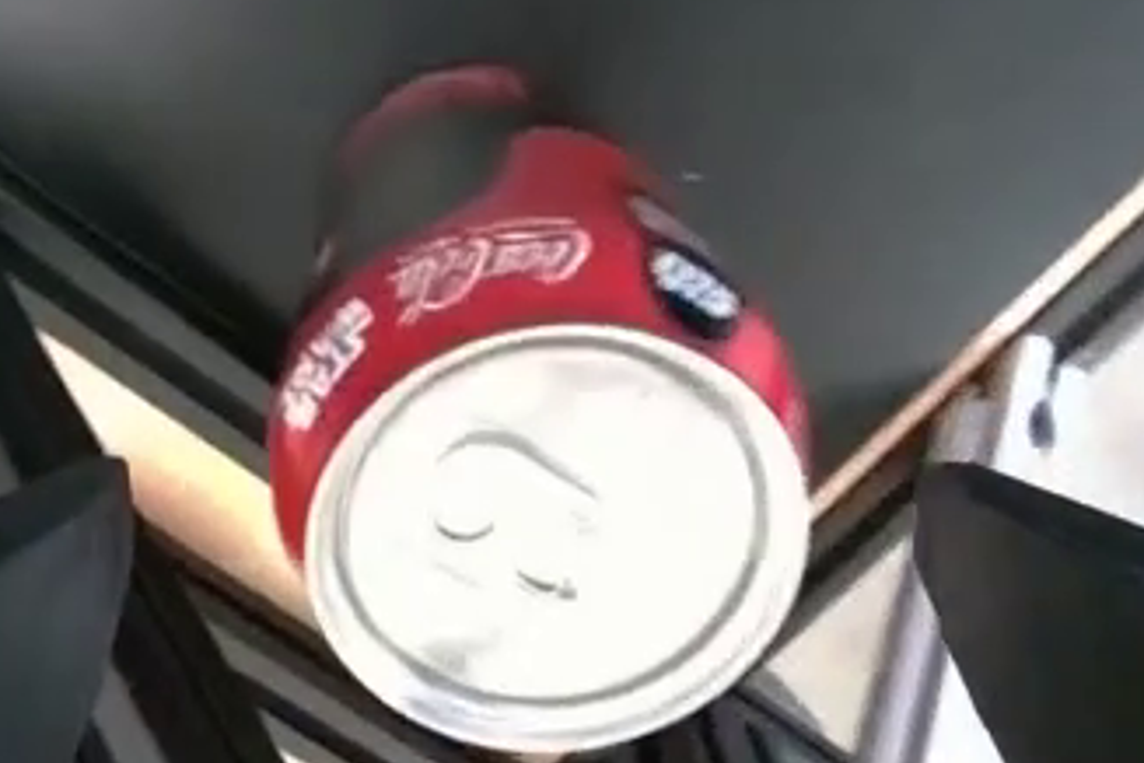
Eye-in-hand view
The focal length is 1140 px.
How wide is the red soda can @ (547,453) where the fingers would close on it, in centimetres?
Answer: 6.8cm or so.
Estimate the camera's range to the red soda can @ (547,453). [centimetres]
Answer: I'd say 14.1cm.
